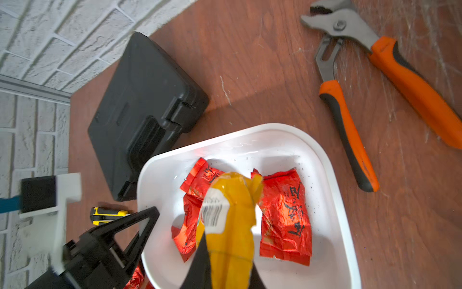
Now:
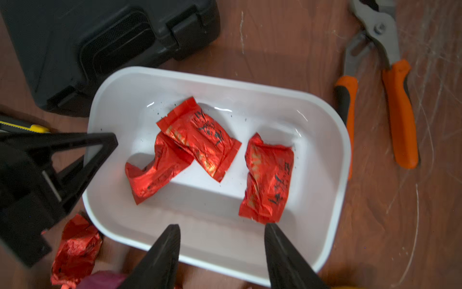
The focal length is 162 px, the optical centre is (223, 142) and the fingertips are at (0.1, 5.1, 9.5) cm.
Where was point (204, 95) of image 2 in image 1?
[208, 153]
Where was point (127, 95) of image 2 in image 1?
[158, 174]
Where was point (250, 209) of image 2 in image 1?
[270, 247]
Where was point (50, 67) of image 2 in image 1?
[116, 172]
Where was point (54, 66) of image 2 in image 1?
[118, 171]
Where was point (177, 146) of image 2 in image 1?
[200, 200]
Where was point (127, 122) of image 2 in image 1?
[164, 194]
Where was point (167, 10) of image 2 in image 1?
[164, 109]
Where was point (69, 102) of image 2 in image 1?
[129, 191]
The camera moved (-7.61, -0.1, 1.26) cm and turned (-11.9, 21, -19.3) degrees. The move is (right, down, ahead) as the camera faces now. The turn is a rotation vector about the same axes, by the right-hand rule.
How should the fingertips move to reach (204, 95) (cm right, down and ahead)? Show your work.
Same point in image 1: (208, 153)
Lens distortion: small
Without the rotation = (208, 153) rotated by (11.9, -21, 19.3) degrees = (146, 102)
Parallax in x = 146 - 204 = -58 px
Pixels from centre = 146 - 223 = -77 px
Depth = (focal length × move right - pixels from centre × move ahead) / parallax = (162 × (-7.61) - (-77) × 1.26) / (-58) = (-1232.82 - (-97.02)) / (-58) = -1135.8 / (-58) = 19.6 cm
Right of the camera ≈ -2.3 cm
Down from the camera ≈ -5.2 cm
Offset = (right, down, depth) - fingertips = (-2.3, -5.2, 19.6) - (0.1, 5.1, 9.5) = (-2.4, -10.3, 10.1) cm
Is that point where the fingertips would close? no
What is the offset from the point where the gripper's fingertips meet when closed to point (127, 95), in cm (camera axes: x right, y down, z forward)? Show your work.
Same point in image 1: (158, 174)
Lens distortion: small
Without the rotation = (158, 174) rotated by (11.9, -21, 19.3) degrees = (71, 103)
Parallax in x = 71 - 127 = -56 px
Pixels from centre = 71 - 223 = -152 px
Depth = (focal length × move right - pixels from centre × move ahead) / parallax = (162 × (-7.61) - (-152) × 1.26) / (-56) = (-1232.82 - (-191.52)) / (-56) = -1041.3 / (-56) = 18.6 cm
Right of the camera ≈ -11.0 cm
Down from the camera ≈ -5.0 cm
Offset = (right, down, depth) - fingertips = (-11.0, -5.0, 18.6) - (0.1, 5.1, 9.5) = (-11.1, -10.1, 9.1) cm
Is that point where the fingertips would close? no
